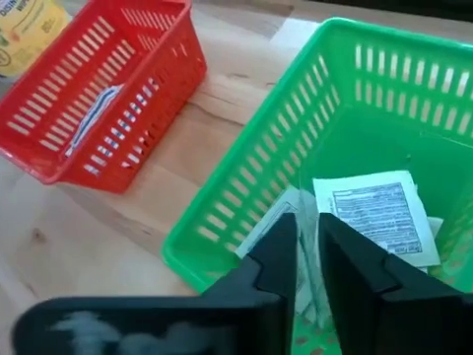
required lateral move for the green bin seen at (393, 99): right
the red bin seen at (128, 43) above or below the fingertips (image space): above
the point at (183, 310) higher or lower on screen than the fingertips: lower
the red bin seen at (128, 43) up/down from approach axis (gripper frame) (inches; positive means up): 2.6
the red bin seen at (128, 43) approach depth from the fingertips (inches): 8.8
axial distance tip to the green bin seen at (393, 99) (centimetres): 9.6
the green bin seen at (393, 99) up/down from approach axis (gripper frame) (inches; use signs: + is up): 1.3
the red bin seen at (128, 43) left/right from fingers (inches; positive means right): -6.0
